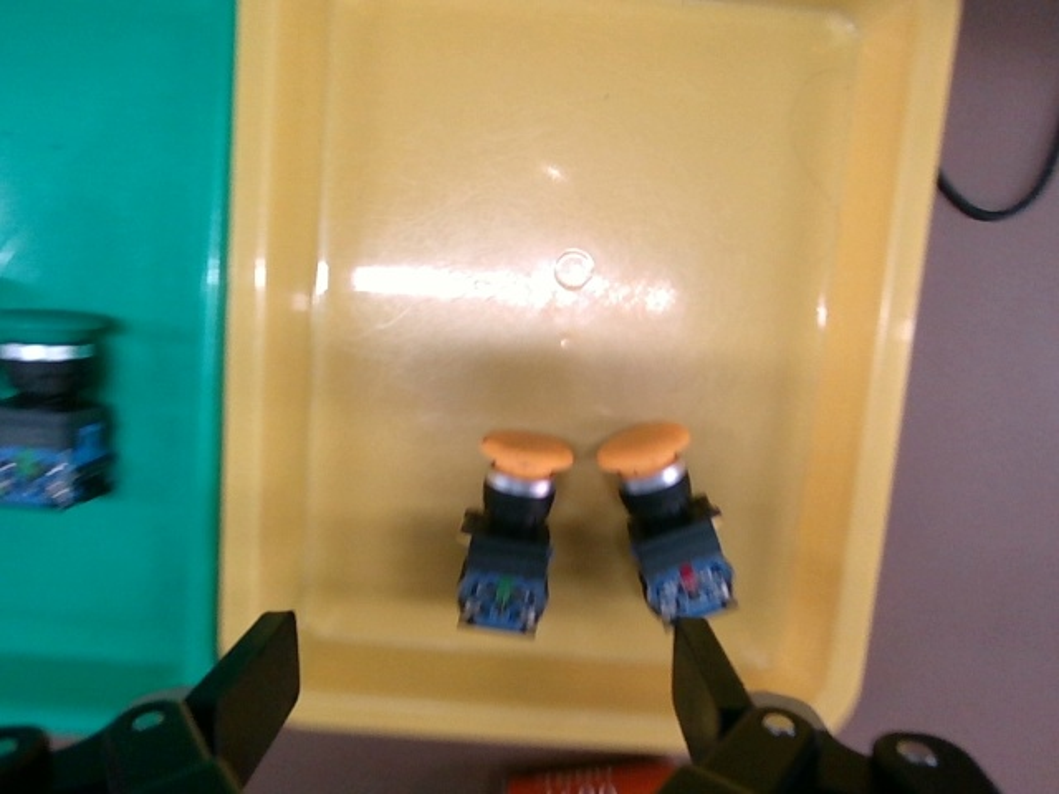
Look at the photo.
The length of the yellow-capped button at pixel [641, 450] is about 3.8 cm.
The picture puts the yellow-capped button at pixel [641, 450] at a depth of 25.8 cm.
